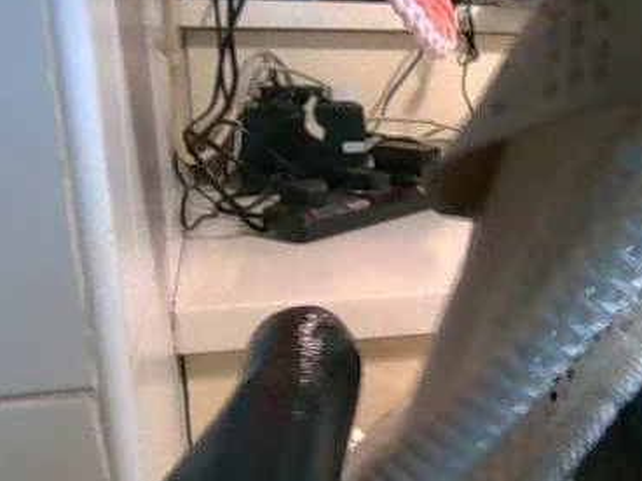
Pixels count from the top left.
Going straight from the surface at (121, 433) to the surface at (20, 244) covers 8.2 cm.
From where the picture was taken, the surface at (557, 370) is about 7.3 cm away.
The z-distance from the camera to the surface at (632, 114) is 7.1 cm.
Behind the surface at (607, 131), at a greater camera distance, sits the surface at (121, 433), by 20.5 cm.
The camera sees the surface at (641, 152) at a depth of 6.9 cm.
